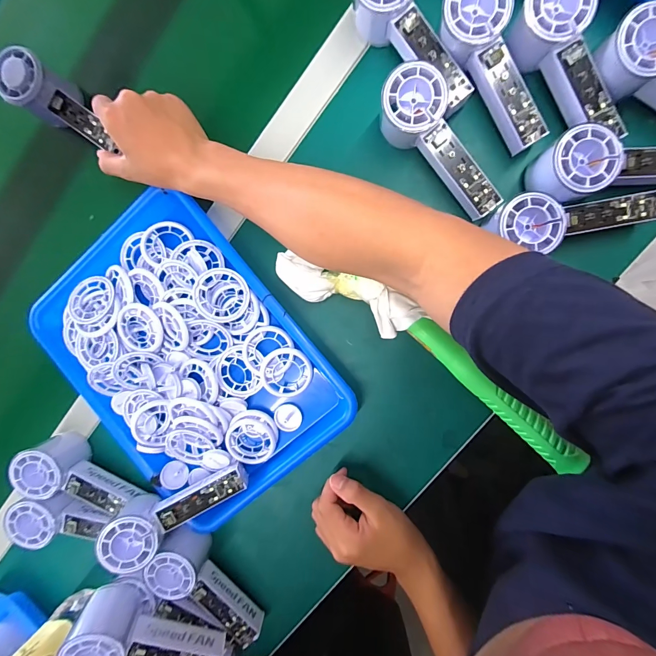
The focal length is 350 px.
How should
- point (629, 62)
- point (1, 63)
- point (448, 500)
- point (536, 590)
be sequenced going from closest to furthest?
point (536, 590), point (629, 62), point (1, 63), point (448, 500)

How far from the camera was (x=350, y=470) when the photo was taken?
0.394 metres

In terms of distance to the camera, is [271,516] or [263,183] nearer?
[263,183]

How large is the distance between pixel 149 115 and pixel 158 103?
0.021 meters

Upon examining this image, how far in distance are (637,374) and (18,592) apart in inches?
27.80

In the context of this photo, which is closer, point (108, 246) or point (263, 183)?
point (263, 183)

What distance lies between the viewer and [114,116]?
330mm

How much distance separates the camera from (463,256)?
223 millimetres

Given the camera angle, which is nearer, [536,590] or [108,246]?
[536,590]

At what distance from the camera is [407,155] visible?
35.2 cm

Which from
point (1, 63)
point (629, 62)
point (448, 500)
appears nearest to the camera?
point (629, 62)

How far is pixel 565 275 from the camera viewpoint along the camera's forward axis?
0.204 metres

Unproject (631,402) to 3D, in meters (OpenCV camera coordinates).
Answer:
(0.146, 0.036, 0.163)

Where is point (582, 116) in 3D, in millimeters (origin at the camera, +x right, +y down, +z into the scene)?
(231, -192, 305)

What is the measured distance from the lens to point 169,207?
1.288 feet

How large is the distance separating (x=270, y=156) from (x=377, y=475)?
37.7 cm

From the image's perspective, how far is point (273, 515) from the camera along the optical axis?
1.378ft

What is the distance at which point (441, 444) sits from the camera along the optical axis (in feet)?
1.250

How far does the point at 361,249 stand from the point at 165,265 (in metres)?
0.239

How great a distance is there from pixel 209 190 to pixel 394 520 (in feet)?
1.227

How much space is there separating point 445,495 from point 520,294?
1.616 feet

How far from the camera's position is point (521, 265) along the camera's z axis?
0.694ft

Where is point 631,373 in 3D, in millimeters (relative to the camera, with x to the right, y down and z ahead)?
(147, 22, 165)
